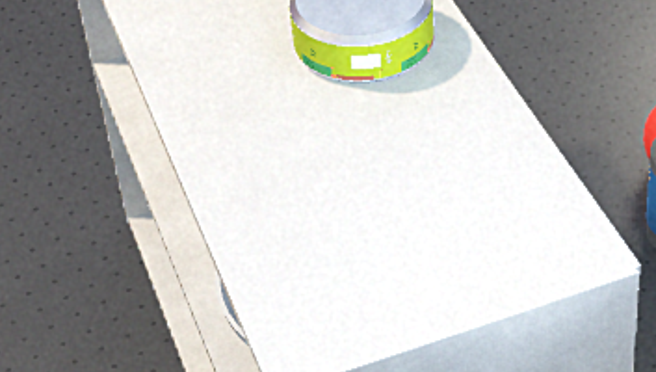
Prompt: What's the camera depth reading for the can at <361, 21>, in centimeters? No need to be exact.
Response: Roughly 93 cm.

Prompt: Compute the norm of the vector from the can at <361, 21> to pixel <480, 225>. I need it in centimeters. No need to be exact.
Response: Roughly 16 cm.

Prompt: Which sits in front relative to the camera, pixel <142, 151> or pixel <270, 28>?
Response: Pixel <270, 28>.

